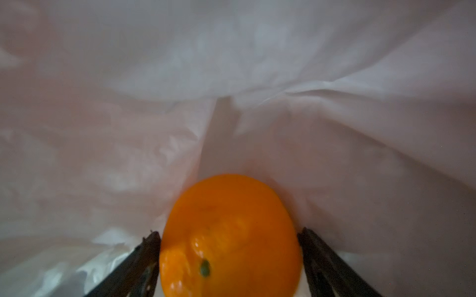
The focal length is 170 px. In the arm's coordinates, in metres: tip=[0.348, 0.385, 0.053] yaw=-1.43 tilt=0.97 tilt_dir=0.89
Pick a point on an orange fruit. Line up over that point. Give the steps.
Orange fruit: at (232, 231)
Spot straight below the gripper: (230, 238)
Error right in the picture ~ 0.013 m
Error up in the picture ~ 0.009 m
Picture right, in the arm's axes = (cos(yaw), sin(yaw)) = (cos(-1.43), sin(-1.43)) = (0.140, -0.990)
Picture up, in the arm's axes = (-sin(yaw), cos(yaw)) = (0.990, 0.140)
Move = error right * picture right + error up * picture up = 0.013 * (0.140, -0.990) + 0.009 * (0.990, 0.140) = (0.011, -0.012) m
Target = tip + move = (0.348, 0.385) + (0.011, -0.012) = (0.359, 0.373) m
Distance to move = sqrt(0.011**2 + (-0.012)**2) = 0.016 m
Lined up to begin with (within 0.02 m)? 0.016 < 0.02, so yes
